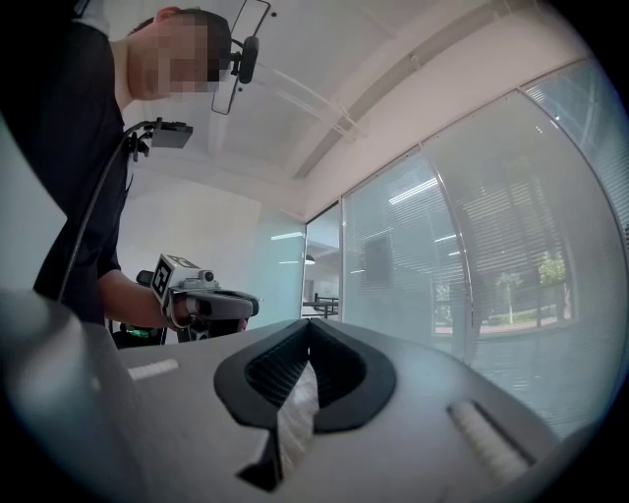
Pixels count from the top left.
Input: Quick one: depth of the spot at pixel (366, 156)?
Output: Looks like 140.8 cm.
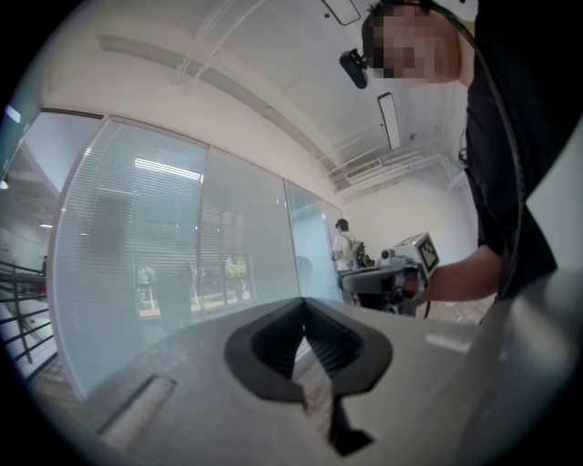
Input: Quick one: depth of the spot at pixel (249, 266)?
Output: Looks like 112.4 cm.
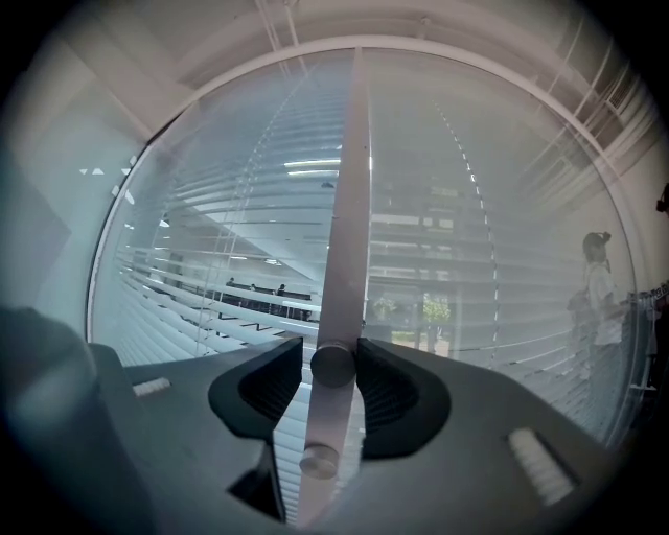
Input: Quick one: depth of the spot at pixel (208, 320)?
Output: Looks like 15.8 cm.
